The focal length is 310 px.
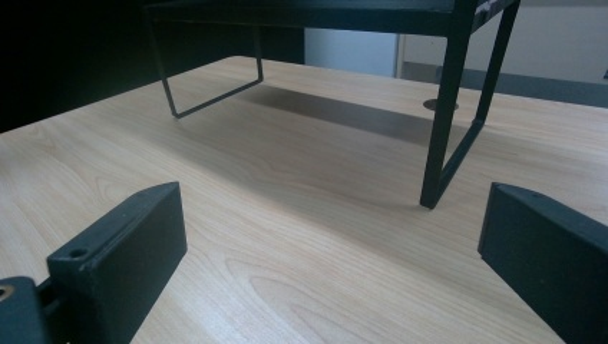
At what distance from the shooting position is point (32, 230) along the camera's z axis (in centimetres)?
35.9

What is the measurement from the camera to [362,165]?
42.4 cm

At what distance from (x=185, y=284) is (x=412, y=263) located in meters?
0.210

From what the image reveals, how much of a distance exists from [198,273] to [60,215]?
0.694 ft

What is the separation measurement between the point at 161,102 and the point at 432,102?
0.571m

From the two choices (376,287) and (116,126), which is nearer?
(376,287)

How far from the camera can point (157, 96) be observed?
2.391ft

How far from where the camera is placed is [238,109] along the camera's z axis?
0.627 metres

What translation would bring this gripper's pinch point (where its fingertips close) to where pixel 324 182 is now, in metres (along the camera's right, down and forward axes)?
(0.018, 0.007, 0.289)

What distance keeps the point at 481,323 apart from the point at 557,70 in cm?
151.1

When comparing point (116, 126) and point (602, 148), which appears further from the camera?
point (116, 126)

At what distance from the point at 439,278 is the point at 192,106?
56.5 centimetres

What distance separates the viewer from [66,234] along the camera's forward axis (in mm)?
343

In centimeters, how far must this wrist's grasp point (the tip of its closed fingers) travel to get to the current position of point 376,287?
19.3

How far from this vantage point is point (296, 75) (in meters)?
0.796

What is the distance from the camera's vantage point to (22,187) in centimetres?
44.0

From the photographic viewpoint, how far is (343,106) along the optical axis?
23.82 inches

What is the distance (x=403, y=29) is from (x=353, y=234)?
199 mm

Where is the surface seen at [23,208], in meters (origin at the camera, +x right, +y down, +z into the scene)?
(-0.362, 0.047, 0.400)

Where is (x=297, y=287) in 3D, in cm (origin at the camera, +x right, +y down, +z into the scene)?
(-0.5, 10.2, 27.4)

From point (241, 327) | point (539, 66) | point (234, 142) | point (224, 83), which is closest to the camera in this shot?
point (241, 327)

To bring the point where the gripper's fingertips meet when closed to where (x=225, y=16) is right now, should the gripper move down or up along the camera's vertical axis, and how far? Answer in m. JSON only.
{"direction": "up", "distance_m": 0.202}

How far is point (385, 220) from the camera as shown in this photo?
333mm

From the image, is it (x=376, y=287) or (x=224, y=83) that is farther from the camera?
(x=224, y=83)

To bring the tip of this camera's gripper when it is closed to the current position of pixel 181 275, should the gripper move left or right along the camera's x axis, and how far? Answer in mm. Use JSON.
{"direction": "left", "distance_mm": 123}

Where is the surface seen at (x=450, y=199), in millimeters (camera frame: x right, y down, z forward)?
(167, 32, 352)

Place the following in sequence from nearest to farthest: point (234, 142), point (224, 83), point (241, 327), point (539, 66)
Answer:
point (241, 327), point (234, 142), point (224, 83), point (539, 66)
